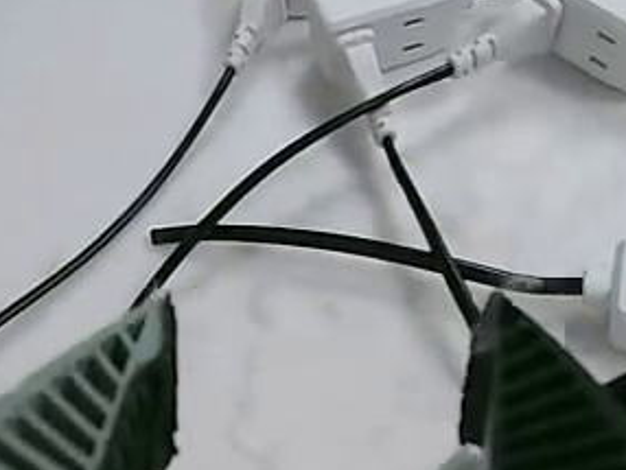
- the spot at pixel (195, 62) vs the spot at pixel (377, 390) farther: the spot at pixel (195, 62)
- viewer distance to the spot at pixel (401, 134): 11.1 inches
- camera range to the outlet sockets at (403, 18): 11.6 inches
- the spot at pixel (51, 167) camera depth: 11.3 inches
- distance between the outlet sockets at (403, 18) and the spot at pixel (195, 62): 2.5 inches
- depth at the spot at pixel (27, 245): 10.8 inches
- measured depth of the spot at pixel (191, 438): 9.6 inches
- the spot at pixel (375, 108) depth estimate: 11.0 inches
